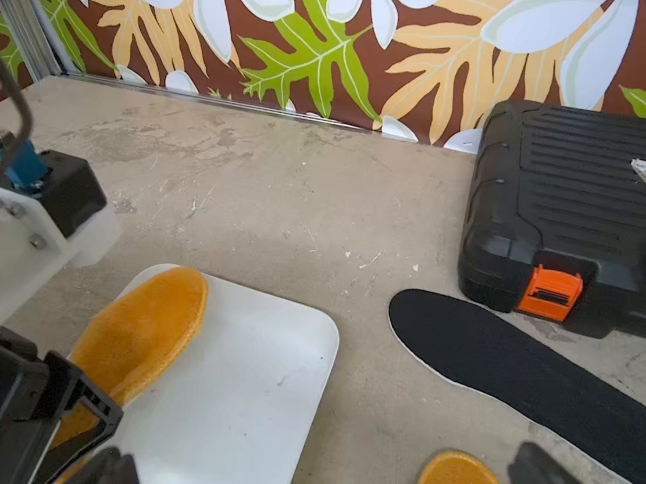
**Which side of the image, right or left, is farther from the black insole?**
Left

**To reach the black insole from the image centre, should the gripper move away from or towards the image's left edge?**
Away from

